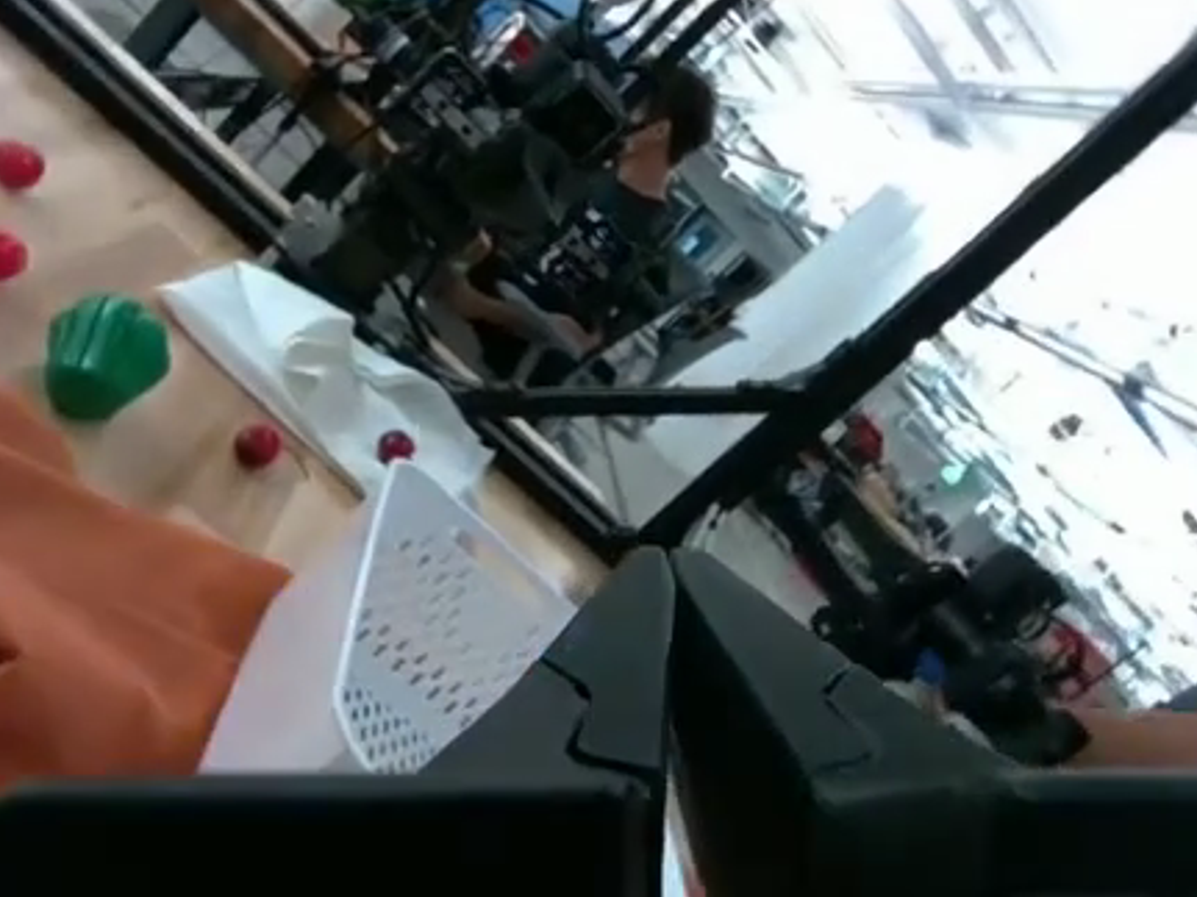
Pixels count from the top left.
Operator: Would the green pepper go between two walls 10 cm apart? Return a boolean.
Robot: True
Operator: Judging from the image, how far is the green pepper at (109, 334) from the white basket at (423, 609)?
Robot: About 17.9 cm
